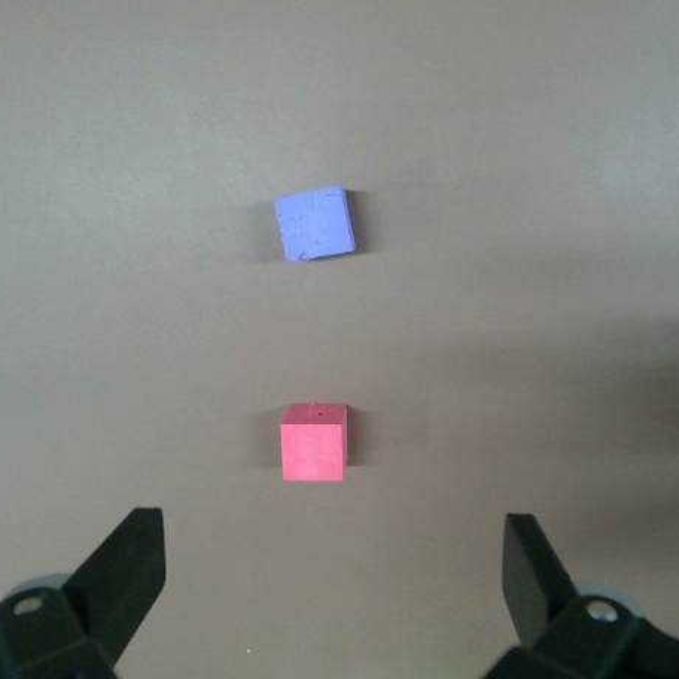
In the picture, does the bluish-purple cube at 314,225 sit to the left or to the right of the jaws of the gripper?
Left.

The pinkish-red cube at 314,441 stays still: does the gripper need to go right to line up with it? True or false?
False.

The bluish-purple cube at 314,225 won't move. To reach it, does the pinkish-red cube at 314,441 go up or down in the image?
Up.

